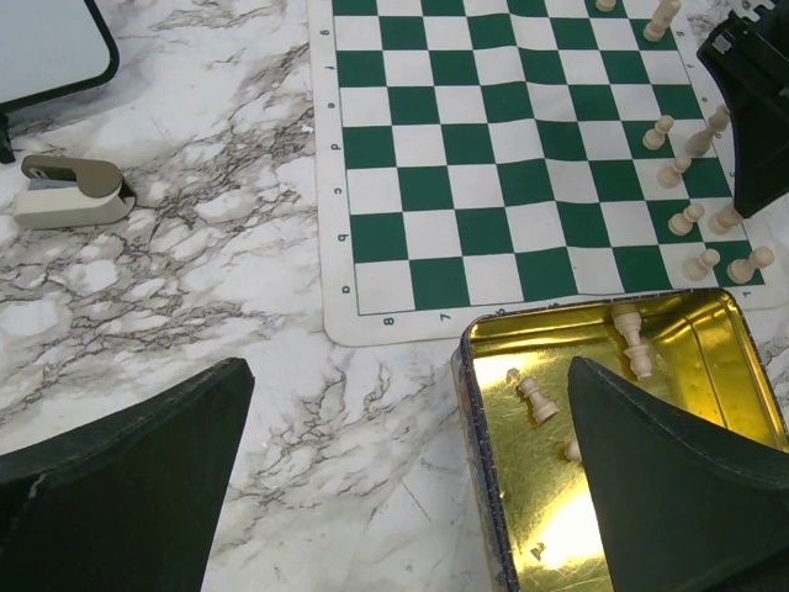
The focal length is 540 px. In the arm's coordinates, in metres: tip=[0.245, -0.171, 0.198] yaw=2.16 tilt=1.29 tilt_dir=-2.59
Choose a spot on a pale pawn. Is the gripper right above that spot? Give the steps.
Pale pawn: at (742, 268)
Spot straight below the gripper: (389, 458)
Error right in the image ~ 0.248 m
Error up in the image ~ 0.130 m
Image right, in the arm's axes = (cos(yaw), sin(yaw)) = (cos(2.16), sin(2.16)) = (-0.556, 0.831)
Image up, in the arm's axes = (-sin(yaw), cos(yaw)) = (-0.831, -0.556)
Move = error right * image right + error up * image up = 0.248 * (-0.556, 0.831) + 0.130 * (-0.831, -0.556) = (-0.246, 0.134) m
New position = tip + move = (0.245, -0.171) + (-0.246, 0.134) = (-0.001, -0.037) m
Length of the move = sqrt((-0.246)**2 + 0.134**2) = 0.280 m
Lined up (within 0.02 m)? 0.280 >= 0.02, so no
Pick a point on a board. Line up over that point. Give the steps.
Board: at (496, 204)
Spot straight below the gripper: (389, 458)
Error right in the image ~ 0.072 m
Error up in the image ~ 0.177 m
Image right, in the arm's axes = (cos(yaw), sin(yaw)) = (cos(2.16), sin(2.16)) = (-0.556, 0.831)
Image up, in the arm's axes = (-sin(yaw), cos(yaw)) = (-0.831, -0.556)
Move = error right * image right + error up * image up = 0.072 * (-0.556, 0.831) + 0.177 * (-0.831, -0.556) = (-0.187, -0.039) m
New position = tip + move = (0.245, -0.171) + (-0.187, -0.039) = (0.058, -0.210) m
Length of the move = sqrt((-0.187)**2 + (-0.039)**2) = 0.191 m
Lined up before moving (within 0.02 m)? 0.191 >= 0.02, so no
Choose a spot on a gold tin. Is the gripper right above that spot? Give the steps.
Gold tin: at (525, 344)
Spot straight below the gripper: (389, 458)
Error right in the image ~ 0.086 m
Error up in the image ~ 0.071 m
Image right, in the arm's axes = (cos(yaw), sin(yaw)) = (cos(2.16), sin(2.16)) = (-0.556, 0.831)
Image up, in the arm's axes = (-sin(yaw), cos(yaw)) = (-0.831, -0.556)
Move = error right * image right + error up * image up = 0.086 * (-0.556, 0.831) + 0.071 * (-0.831, -0.556) = (-0.107, 0.032) m
New position = tip + move = (0.245, -0.171) + (-0.107, 0.032) = (0.138, -0.139) m
Length of the move = sqrt((-0.107)**2 + 0.032**2) = 0.112 m
Lined up (within 0.02 m)? 0.112 >= 0.02, so no
